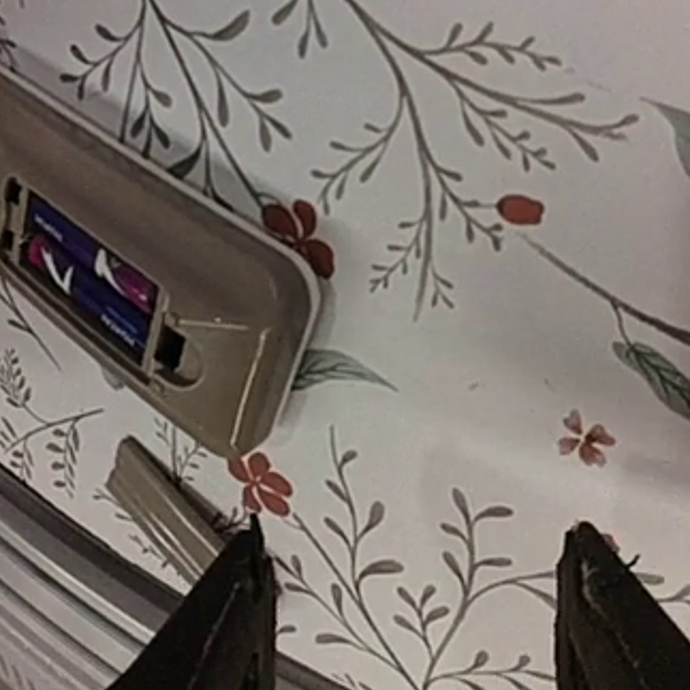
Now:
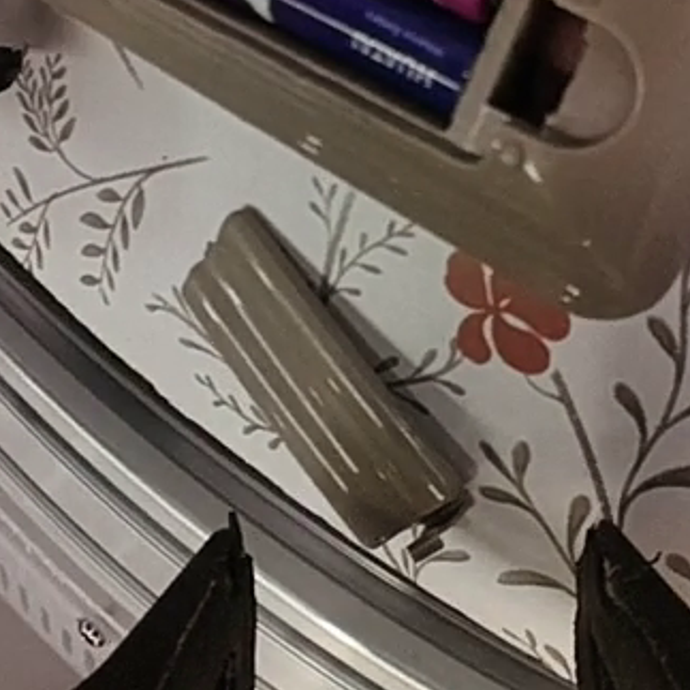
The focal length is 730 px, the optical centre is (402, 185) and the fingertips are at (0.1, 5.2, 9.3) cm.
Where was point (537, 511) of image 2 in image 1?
[317, 595]
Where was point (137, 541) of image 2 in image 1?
[119, 648]
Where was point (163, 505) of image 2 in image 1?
[130, 620]
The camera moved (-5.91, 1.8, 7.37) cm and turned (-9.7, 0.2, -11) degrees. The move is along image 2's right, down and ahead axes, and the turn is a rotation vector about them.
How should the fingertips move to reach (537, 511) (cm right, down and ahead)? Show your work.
In image 1: (317, 595)
Lens distortion: too large to triangulate
Estimated depth ≈ 10.3 cm
Right of the camera ≈ 2.1 cm
Down from the camera ≈ 5.0 cm
Offset = (right, down, depth) - fingertips = (2.1, 5.0, 10.3) - (0.1, 5.2, 9.3) = (2.0, -0.2, 1.0) cm
Is that point where the fingertips would close? maybe
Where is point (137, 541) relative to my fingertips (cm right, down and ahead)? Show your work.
In image 1: (119, 648)
Lens distortion: too large to triangulate
Estimated depth ≈ 15.5 cm
Right of the camera ≈ -6.4 cm
Down from the camera ≈ 8.7 cm
Offset = (right, down, depth) - fingertips = (-6.4, 8.7, 15.5) - (0.1, 5.2, 9.3) = (-6.5, 3.5, 6.2) cm
Is that point where the fingertips would close? no
